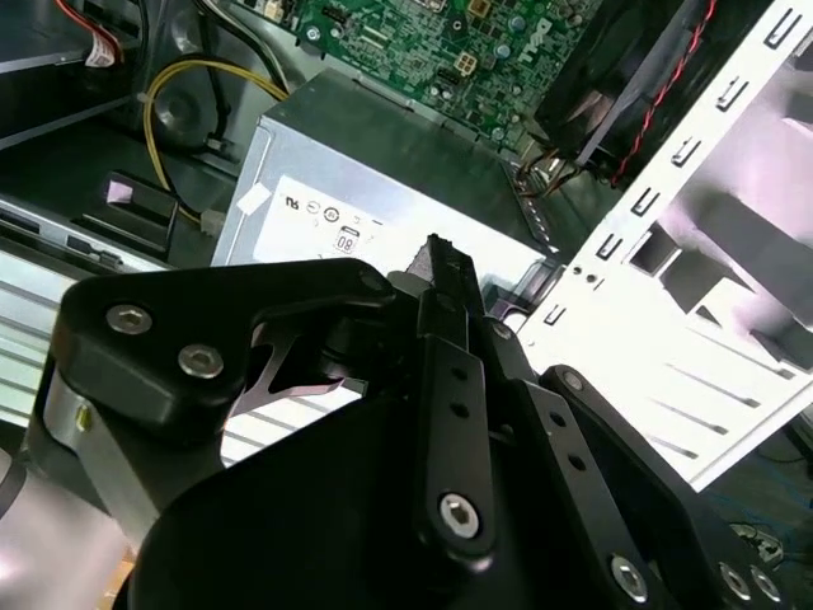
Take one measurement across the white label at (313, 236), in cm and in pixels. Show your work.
True size ≈ 4.9 cm
Edges: (266, 216), (370, 260)
Apparent size = √((370 − 266)² + (260 − 216)²) = 113 px
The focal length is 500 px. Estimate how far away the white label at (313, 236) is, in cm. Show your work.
Depth = focal length × true size / apparent size = 500 × 4.9 / 113 = 21.7 cm
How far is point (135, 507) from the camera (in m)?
0.067
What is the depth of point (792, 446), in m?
1.623
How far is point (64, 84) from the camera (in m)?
0.257
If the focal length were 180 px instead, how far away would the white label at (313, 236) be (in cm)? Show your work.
Depth = focal length × true size / apparent size = 180 × 4.9 / 113 = 7.8 cm
